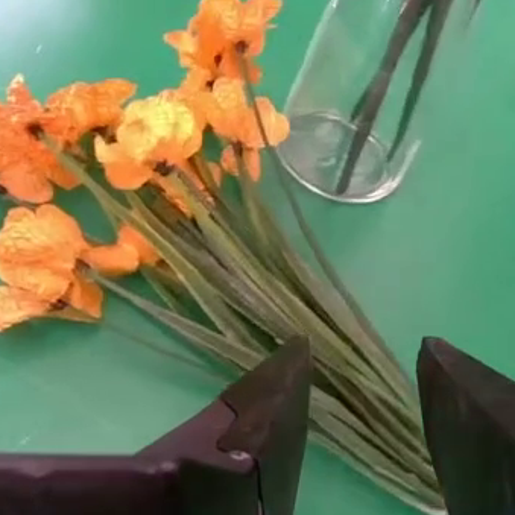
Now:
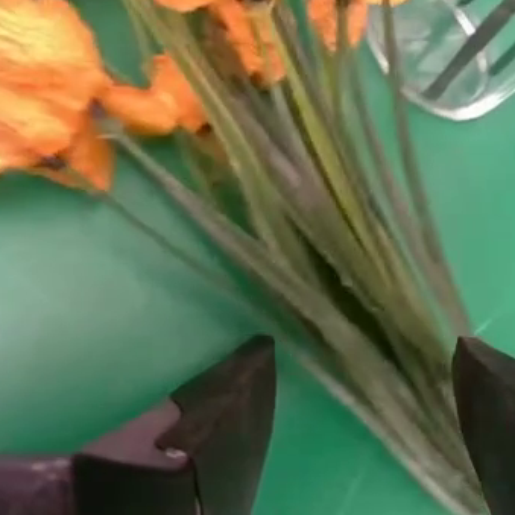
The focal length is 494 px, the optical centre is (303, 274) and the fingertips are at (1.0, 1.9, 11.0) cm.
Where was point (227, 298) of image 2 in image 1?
[206, 379]
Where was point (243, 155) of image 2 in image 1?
[187, 270]
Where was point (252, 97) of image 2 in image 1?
[194, 233]
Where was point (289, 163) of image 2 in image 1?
[226, 271]
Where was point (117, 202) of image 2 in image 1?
[112, 325]
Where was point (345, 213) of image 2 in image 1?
[272, 297]
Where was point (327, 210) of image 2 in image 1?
[260, 299]
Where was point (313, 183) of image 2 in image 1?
[246, 282]
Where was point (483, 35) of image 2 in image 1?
[364, 127]
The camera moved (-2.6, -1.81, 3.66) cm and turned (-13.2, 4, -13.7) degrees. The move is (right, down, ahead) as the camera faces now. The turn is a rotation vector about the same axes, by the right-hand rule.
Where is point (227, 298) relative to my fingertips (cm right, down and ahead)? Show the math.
Same point in image 1: (206, 379)
Lens distortion: small
Without the rotation = (206, 379) rotated by (13.2, -4, 13.7) degrees = (163, 236)
Shift in x = 163 - 227 = -64 px
Pixels from centre = 163 - 303 = -140 px
Depth = (focal length * move right - pixels from centre * move ahead) / shift = (494 * (-2.6) - (-140) * 3.66) / (-64) = (-1284.4 - (-512.4)) / (-64) = -772 / (-64) = 12.1 cm
Right of the camera = (x - centre x) * depth / focal length = (227 - 303) * 12.1 / 494 = -1.9 cm
Down from the camera = (y - centre y) * depth / focal length = (298 - 274) * 12.1 / 494 = 0.6 cm
From the fingertips = (right, down, depth) - fingertips = (-1.9, 0.6, 12.1) - (1.0, 1.9, 11.0) = (-2.9, -1.3, 1.1) cm
Between the fingers? maybe
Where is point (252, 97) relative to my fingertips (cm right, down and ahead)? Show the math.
Same point in image 1: (194, 233)
Lens distortion: small
Without the rotation = (194, 233) rotated by (13.2, -4, 13.7) degrees = (178, 82)
Shift in x = 178 - 252 = -74 px
Pixels from centre = 178 - 303 = -125 px
Depth = (focal length * move right - pixels from centre * move ahead) / shift = (494 * (-2.6) - (-125) * 3.66) / (-74) = (-1284.4 - (-457.5)) / (-74) = -826.9 / (-74) = 11.2 cm
Right of the camera = (x - centre x) * depth / focal length = (252 - 303) * 11.2 / 494 = -1.2 cm
Down from the camera = (y - centre y) * depth / focal length = (97 - 274) * 11.2 / 494 = -4.0 cm
From the fingertips = (right, down, depth) - fingertips = (-1.2, -4.0, 11.2) - (1.0, 1.9, 11.0) = (-2.2, -5.9, 0.2) cm
Between the fingers? no
